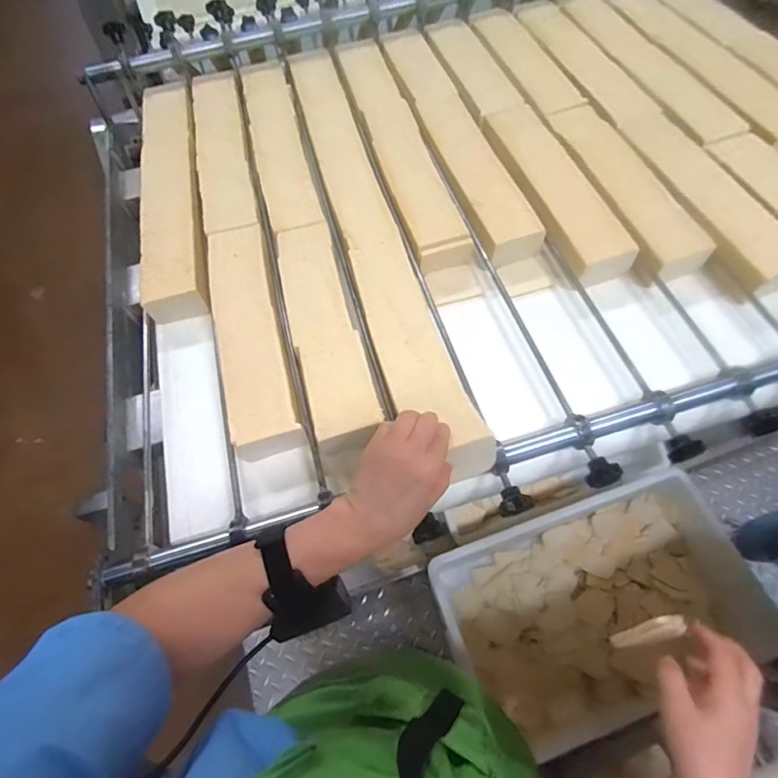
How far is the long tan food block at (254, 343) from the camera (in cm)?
61.3
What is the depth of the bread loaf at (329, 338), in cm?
60.6
